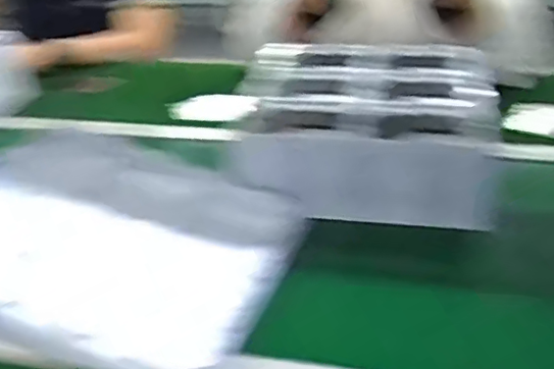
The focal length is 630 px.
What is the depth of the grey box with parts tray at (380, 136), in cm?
85.9
